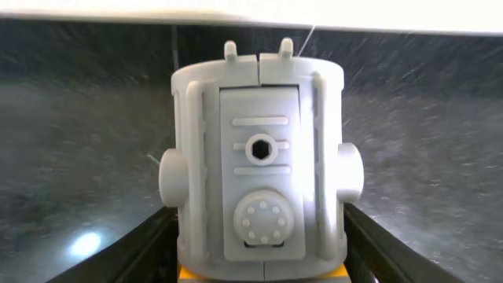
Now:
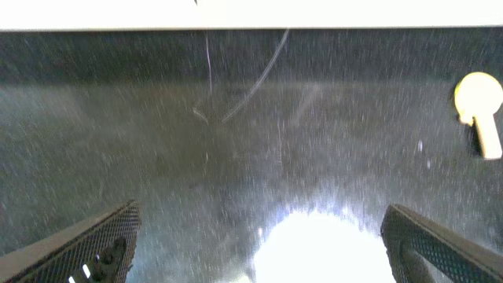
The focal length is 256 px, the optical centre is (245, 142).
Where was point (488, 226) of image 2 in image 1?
out of view
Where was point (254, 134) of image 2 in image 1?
hidden
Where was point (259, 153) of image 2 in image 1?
hidden
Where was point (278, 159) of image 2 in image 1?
hidden
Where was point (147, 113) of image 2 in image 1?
[77, 155]
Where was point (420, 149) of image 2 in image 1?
out of view
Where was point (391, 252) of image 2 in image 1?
on the gripper
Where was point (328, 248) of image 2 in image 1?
out of view
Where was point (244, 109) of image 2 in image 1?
hidden
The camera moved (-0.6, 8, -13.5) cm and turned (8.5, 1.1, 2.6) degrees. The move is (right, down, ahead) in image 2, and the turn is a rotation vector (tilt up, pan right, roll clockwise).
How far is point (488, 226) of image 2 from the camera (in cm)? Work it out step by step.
Same point in image 1: out of view, so can't triangulate
Depth ≈ 29.2 cm
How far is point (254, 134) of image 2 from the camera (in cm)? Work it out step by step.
Same point in image 1: hidden, so can't triangulate
Depth ≈ 31.5 cm
